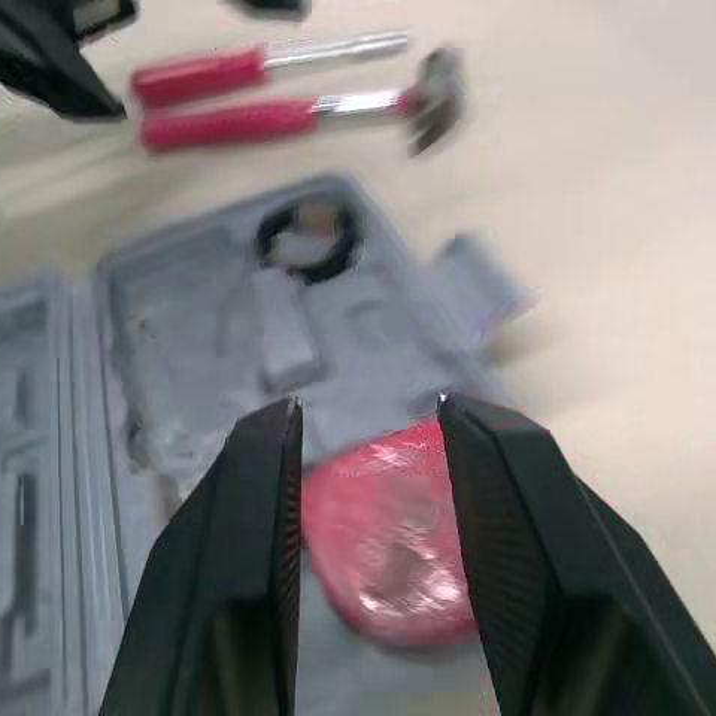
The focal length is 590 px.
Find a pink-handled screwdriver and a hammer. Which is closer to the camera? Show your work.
Pink-handled screwdriver: pixel (173, 82), depth ≈ 36.4 cm
Hammer: pixel (428, 103), depth ≈ 29.9 cm
Depths: 29.9 < 36.4
Closer to the camera: hammer
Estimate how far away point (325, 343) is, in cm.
21.1
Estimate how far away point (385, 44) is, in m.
0.37
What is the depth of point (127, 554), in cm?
17.1
